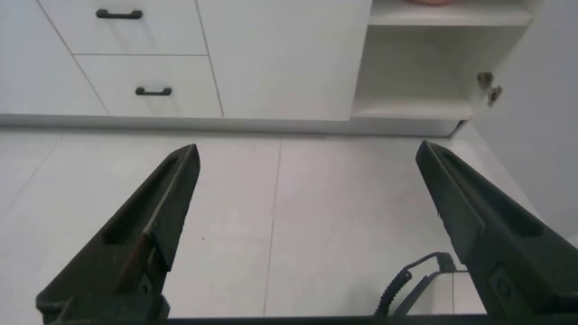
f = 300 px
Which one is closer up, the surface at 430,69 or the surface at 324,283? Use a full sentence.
In the depth comparison of the surface at 430,69 and the surface at 324,283, the closer one is the surface at 324,283.
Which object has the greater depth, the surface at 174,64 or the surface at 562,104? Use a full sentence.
Between the surface at 174,64 and the surface at 562,104, the greater distance from the camera belongs to the surface at 174,64.
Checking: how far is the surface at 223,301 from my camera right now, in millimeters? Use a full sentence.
The distance from the camera to the surface at 223,301 comes out to 711 mm.
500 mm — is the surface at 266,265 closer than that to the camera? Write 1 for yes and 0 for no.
0
